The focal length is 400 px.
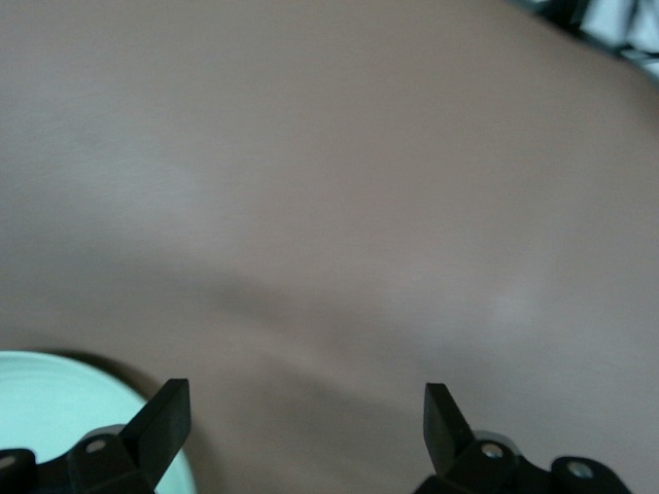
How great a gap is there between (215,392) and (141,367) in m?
0.05

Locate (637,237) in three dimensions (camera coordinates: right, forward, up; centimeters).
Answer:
(22.6, 29.3, 1.1)

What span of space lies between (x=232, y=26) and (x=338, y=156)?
0.11 meters

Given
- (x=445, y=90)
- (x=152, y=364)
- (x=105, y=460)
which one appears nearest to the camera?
(x=105, y=460)

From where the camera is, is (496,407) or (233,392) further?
(496,407)

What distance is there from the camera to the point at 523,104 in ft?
0.93

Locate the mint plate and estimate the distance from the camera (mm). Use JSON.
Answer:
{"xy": [53, 401], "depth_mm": 235}

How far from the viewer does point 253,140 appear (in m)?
0.26

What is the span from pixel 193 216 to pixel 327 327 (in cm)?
11.2

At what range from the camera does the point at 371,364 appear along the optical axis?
0.27 metres

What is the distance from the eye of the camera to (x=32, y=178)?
0.24 meters

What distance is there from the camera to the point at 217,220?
0.25m

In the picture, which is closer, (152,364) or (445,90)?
(152,364)

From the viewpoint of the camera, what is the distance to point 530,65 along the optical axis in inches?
11.14

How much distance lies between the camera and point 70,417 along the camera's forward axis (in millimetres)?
236

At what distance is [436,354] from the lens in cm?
27.2

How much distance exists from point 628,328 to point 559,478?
0.26 metres

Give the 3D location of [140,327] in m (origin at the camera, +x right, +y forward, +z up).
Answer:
(-0.120, 0.248, -0.048)
